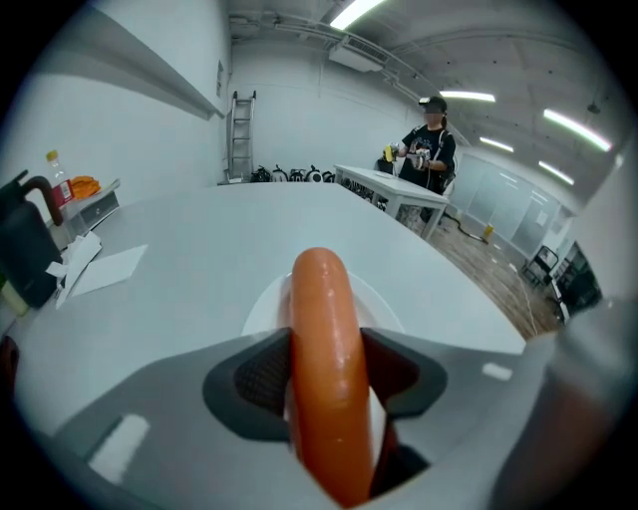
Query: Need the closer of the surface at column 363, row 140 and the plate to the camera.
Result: the plate
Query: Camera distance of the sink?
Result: I can't answer that: there isn't a sink in the photo.
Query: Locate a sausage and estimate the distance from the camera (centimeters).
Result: column 324, row 339, 9.2 cm
